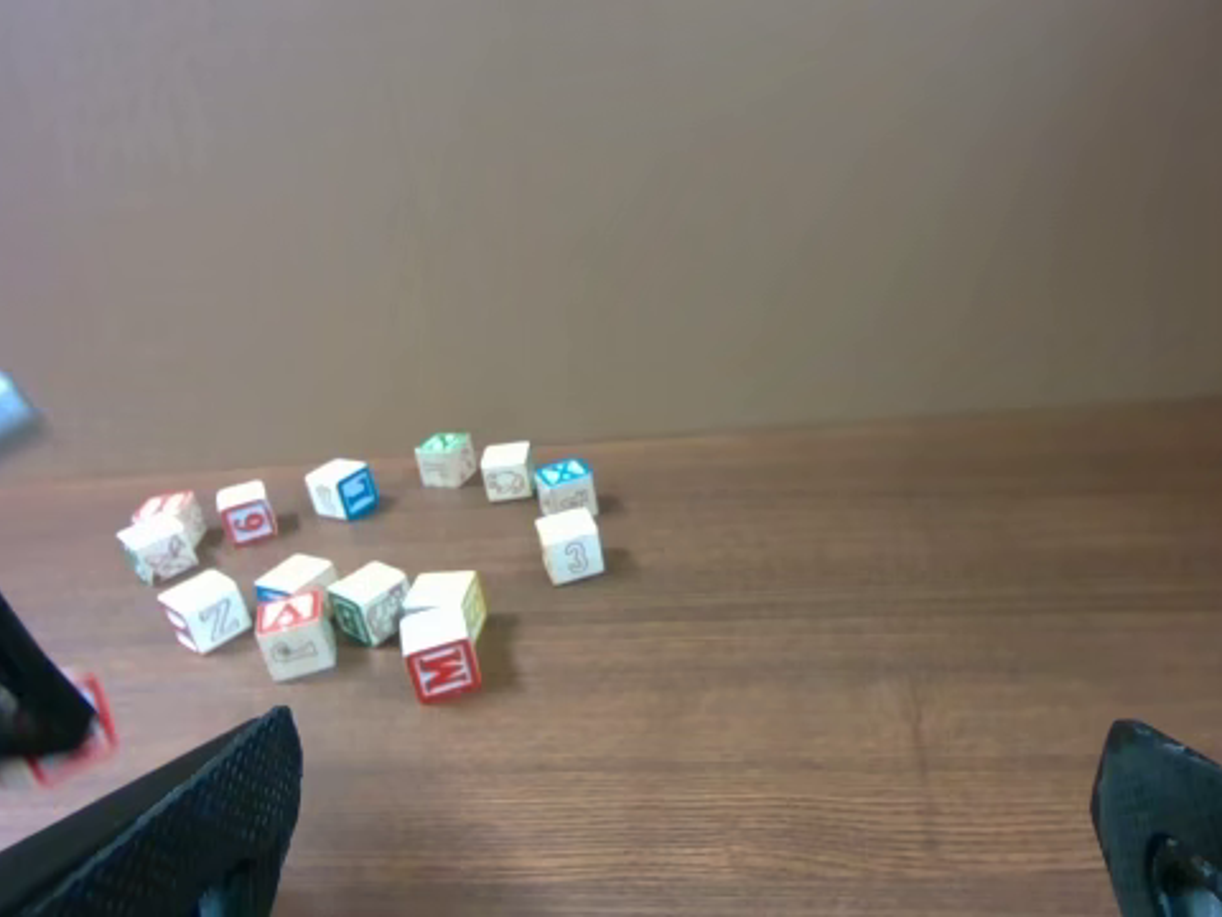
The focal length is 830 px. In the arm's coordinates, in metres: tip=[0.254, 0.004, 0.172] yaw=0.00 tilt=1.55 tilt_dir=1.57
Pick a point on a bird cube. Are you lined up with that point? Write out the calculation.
Bird cube: pixel (294, 635)
Spot straight below the gripper: below the picture
Error right in the picture ≈ -0.214 m
Error up in the picture ≈ 0.254 m
Picture right, in the arm's axes = (cos(yaw), sin(yaw)) = (cos(0.00), sin(0.00)) = (1.000, 0.000)
Picture up, in the arm's axes = (-sin(yaw), cos(yaw)) = (0.000, 1.000)
Move = error right * picture right + error up * picture up = -0.214 * (1.000, 0.000) + 0.254 * (0.000, 1.000) = (-0.214, 0.254) m
Goal = tip + move = (0.254, 0.004) + (-0.214, 0.254) = (0.040, 0.258) m
Distance to move = sqrt((-0.214)^2 + 0.254^2) = 0.332 m
Lined up (within 0.02 m)? 0.332 >= 0.02, so no
